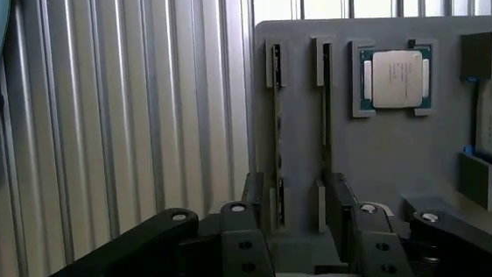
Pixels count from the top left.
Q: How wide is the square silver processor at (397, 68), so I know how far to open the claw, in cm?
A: Something like 4cm.
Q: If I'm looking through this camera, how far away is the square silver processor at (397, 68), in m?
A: I'd estimate 0.26m.
